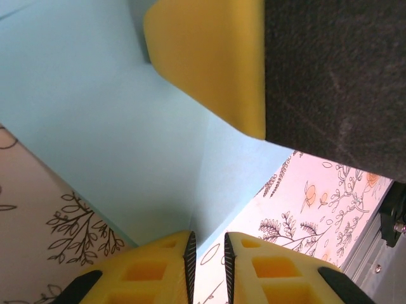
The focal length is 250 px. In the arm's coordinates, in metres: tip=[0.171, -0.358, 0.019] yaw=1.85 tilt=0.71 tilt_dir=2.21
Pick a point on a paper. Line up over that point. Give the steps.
Paper: at (95, 126)
Where the gripper would land: (200, 236)
Offset right in the picture ~ -0.035 m
Offset up in the picture ~ 0.046 m
Picture right, in the arm's axes = (cos(yaw), sin(yaw)) = (cos(1.85), sin(1.85)) = (-0.276, 0.961)
Picture up, in the arm's axes = (-sin(yaw), cos(yaw)) = (-0.961, -0.276)
Move = offset right * picture right + offset up * picture up = -0.035 * (-0.276, 0.961) + 0.046 * (-0.961, -0.276) = (-0.035, -0.046) m
New position = tip + move = (0.171, -0.358) + (-0.035, -0.046) = (0.136, -0.404) m
Distance to move = sqrt((-0.035)**2 + (-0.046)**2) = 0.058 m
Lined up already (within 0.02 m)? 0.058 >= 0.02, so no
